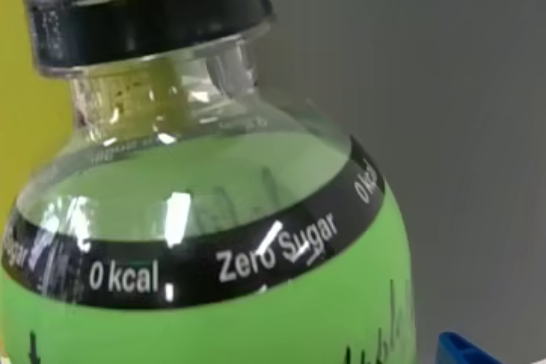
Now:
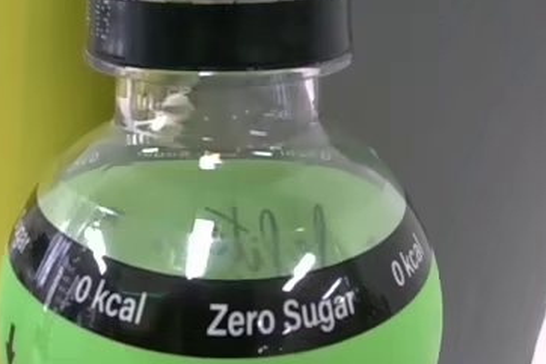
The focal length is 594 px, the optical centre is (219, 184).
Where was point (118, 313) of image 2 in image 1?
moved
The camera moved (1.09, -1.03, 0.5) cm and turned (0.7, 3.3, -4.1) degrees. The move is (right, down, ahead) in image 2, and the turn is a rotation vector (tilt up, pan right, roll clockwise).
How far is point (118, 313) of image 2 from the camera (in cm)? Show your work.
Same point in image 1: it moved, so can't triangulate
Estimated depth ~ 7.4 cm
